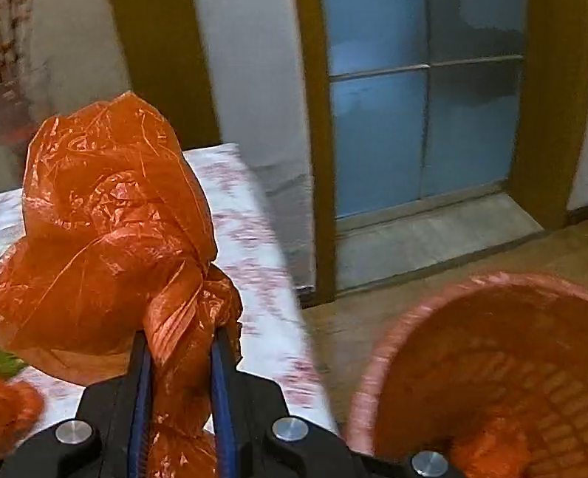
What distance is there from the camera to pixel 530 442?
40.5cm

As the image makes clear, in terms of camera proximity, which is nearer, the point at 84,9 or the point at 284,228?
the point at 84,9

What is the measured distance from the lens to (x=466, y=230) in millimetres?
1591

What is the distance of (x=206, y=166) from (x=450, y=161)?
129.6 centimetres

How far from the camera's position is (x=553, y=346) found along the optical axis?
1.189ft

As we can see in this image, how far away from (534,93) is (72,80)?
4.870 ft

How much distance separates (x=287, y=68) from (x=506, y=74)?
98.3 cm

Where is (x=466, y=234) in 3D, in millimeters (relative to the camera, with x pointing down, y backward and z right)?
(-13, -1577, 633)

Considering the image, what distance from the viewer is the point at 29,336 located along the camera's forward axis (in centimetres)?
11.2

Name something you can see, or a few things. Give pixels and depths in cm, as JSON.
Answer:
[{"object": "orange plastic bag", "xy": [101, 250], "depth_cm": 11.3}, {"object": "orange latticed plastic basket", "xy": [553, 385], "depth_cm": 37.6}]

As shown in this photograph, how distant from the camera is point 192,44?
0.82 meters

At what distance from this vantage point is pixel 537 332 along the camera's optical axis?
1.192ft

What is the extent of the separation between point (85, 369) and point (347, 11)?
1280 millimetres

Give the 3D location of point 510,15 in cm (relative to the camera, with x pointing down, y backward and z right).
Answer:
(-74.0, -132.0, 79.6)

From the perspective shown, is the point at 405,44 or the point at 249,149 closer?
the point at 249,149

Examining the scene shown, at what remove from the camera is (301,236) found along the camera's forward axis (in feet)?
3.93

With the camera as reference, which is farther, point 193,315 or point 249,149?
point 249,149

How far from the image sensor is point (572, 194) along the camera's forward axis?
1483 mm
